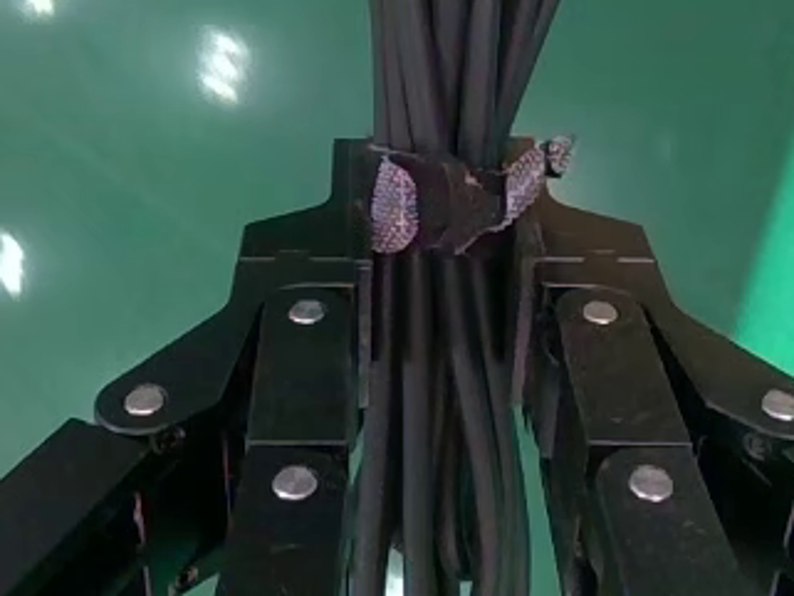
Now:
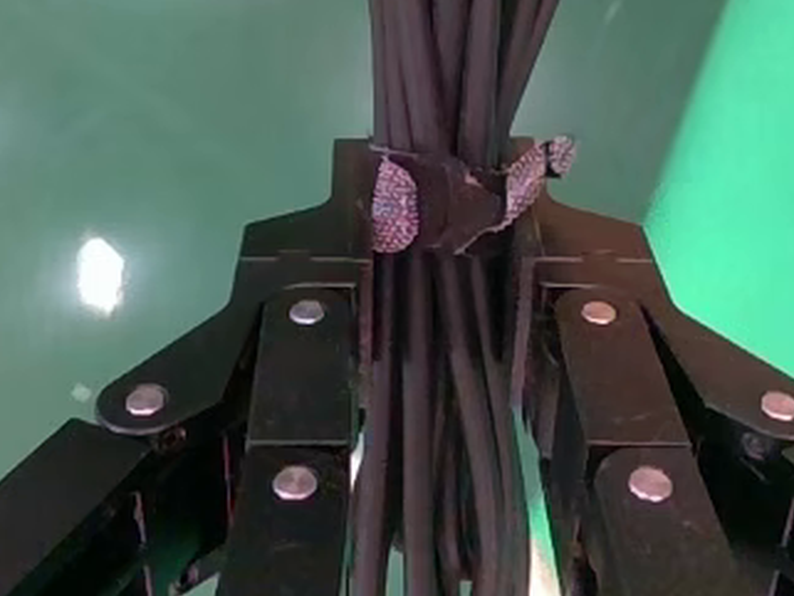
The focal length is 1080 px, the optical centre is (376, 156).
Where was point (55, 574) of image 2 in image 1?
on the gripper
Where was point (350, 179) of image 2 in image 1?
on the gripper
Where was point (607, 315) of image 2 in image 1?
on the gripper
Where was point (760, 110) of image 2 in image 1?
out of view
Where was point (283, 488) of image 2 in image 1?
on the gripper
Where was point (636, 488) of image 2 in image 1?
on the gripper
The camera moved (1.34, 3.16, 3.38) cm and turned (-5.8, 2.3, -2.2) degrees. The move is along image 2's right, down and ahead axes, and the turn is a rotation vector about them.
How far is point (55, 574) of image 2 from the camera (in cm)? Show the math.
Match in image 1: it moves with the camera, so can't triangulate
Depth by eye ~ 8.9 cm
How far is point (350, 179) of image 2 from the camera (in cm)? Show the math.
Match in image 1: it moves with the camera, so can't triangulate
Depth by eye ~ 14.9 cm
